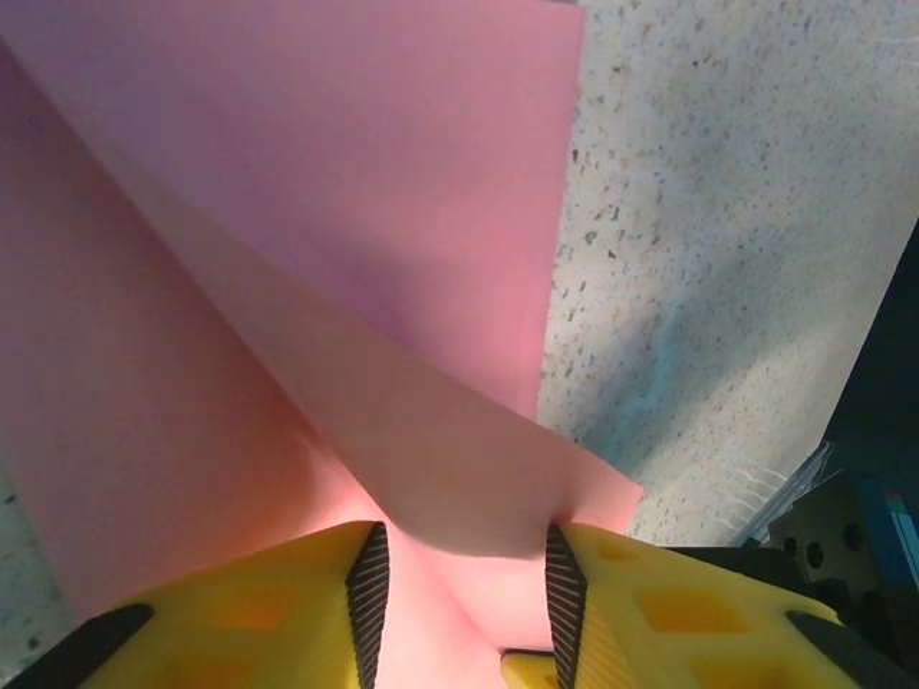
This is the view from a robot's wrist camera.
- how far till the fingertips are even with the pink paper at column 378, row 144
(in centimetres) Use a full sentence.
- The forward distance from the fingertips along the tool axis to the pink paper at column 378, row 144 is 1.6 centimetres.
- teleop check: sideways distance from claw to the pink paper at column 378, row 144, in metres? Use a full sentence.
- Measured left/right from the fingertips, the pink paper at column 378, row 144 sits 0.013 metres left.
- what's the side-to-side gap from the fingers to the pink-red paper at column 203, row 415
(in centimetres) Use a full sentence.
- With respect to the gripper tips, the lateral displacement of the pink-red paper at column 203, row 415 is 3.6 centimetres left.
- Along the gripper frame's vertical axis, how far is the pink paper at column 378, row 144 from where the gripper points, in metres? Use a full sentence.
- In the end effector's frame, the vertical correction needed to align with the pink paper at column 378, row 144 is 0.062 metres up.
